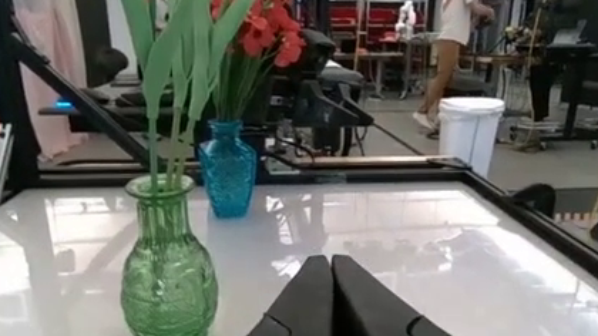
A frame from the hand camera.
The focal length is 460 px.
Starting from the middle of the photo, should the arm slide right or left to touch the green vase @ (168, 269)?
Options: left | right
Answer: left
A horizontal line sweeps down the photo from the top edge. Which of the green vase @ (168, 269) or the small blue vase @ (228, 158) does it touch first?
Options: the small blue vase | the green vase
Answer: the small blue vase
Scanning this image right to left, as in Arabic, would you reach the green vase @ (168, 269) after or before the centre?
Options: before | after
Answer: after
